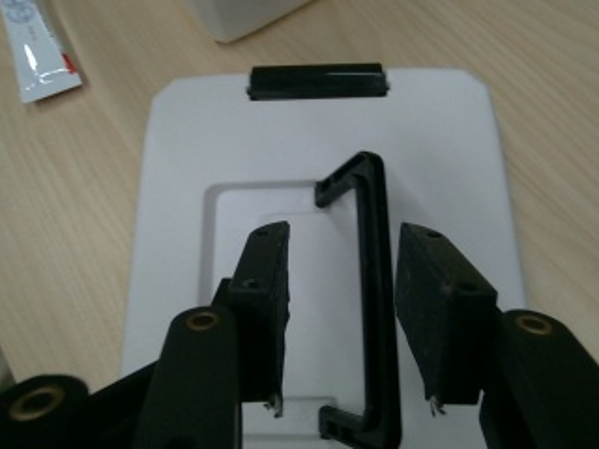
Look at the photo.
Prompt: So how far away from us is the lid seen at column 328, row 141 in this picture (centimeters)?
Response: Somewhere near 19.7 centimeters.

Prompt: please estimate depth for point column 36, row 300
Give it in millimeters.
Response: It's about 210 millimeters away.

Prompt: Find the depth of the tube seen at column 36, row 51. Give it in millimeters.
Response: About 238 millimeters.

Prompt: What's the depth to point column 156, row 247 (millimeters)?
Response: 187 millimeters.

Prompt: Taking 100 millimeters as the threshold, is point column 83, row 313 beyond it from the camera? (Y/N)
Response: Y.

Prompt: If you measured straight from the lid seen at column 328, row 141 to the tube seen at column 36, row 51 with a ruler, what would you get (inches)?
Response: Roughly 7.2 inches in a straight line.

